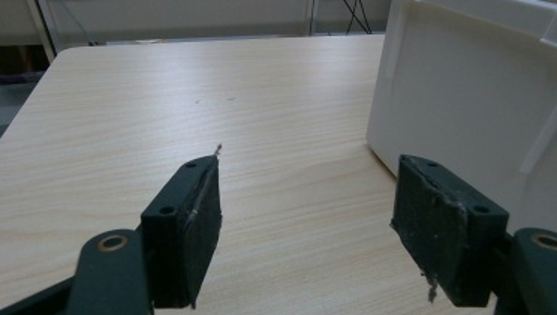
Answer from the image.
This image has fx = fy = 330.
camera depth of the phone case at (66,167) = Not in view
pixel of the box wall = (482,102)
